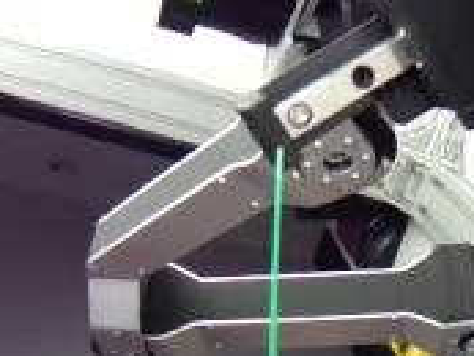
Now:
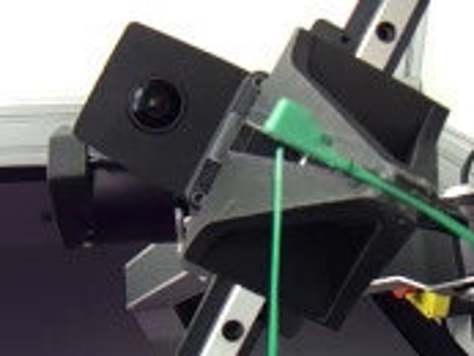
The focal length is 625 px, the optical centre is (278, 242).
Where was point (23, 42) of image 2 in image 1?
out of view
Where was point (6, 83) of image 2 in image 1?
[57, 19]
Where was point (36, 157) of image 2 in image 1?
[65, 100]
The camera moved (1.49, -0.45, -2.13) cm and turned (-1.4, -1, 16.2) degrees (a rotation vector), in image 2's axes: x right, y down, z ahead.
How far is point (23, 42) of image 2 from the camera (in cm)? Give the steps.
In image 1: out of view, so can't triangulate
Depth by eye ≈ 68.2 cm
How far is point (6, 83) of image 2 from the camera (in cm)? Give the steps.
In image 1: (57, 19)
Lens distortion: too large to triangulate
Depth by eye ≈ 69.5 cm
